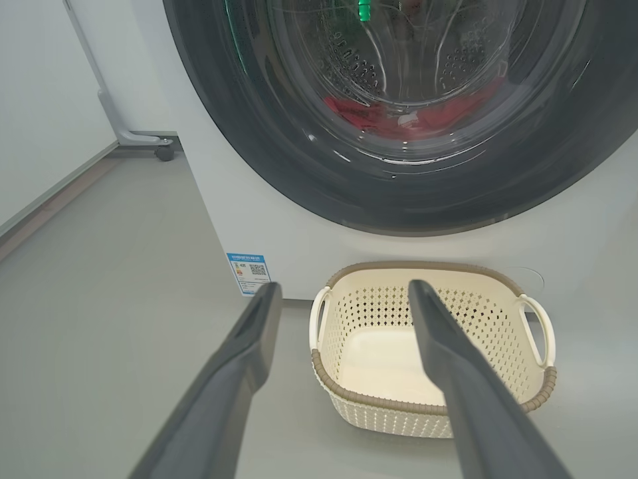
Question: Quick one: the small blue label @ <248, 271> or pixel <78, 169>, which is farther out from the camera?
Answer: pixel <78, 169>

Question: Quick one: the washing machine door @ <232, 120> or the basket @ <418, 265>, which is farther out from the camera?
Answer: the basket

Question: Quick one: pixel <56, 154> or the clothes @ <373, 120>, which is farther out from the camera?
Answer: pixel <56, 154>

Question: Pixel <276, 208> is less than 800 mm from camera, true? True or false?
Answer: true

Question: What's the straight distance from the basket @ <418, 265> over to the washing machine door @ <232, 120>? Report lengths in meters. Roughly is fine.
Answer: about 0.32 m

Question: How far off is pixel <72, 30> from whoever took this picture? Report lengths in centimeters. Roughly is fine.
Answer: about 86 cm

